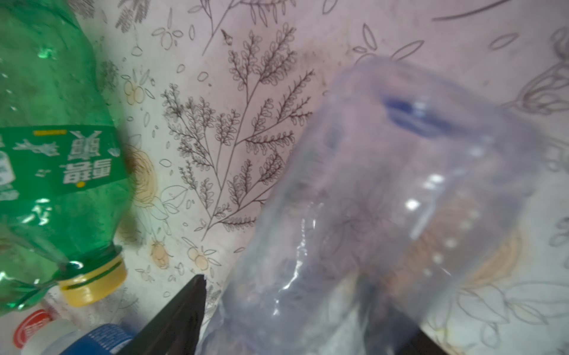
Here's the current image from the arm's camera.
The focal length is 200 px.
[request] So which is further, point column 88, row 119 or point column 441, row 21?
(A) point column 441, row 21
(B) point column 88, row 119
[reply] (B)
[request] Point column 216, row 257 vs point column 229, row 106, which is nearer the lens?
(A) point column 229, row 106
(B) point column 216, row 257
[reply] (A)
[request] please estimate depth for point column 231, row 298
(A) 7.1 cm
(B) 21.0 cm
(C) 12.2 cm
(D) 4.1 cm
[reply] (C)
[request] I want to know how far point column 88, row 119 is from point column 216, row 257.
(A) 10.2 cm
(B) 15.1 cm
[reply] (A)
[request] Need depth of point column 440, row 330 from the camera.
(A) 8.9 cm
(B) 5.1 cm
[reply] (A)
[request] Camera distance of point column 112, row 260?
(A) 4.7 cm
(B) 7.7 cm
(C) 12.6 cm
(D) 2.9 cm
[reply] (C)
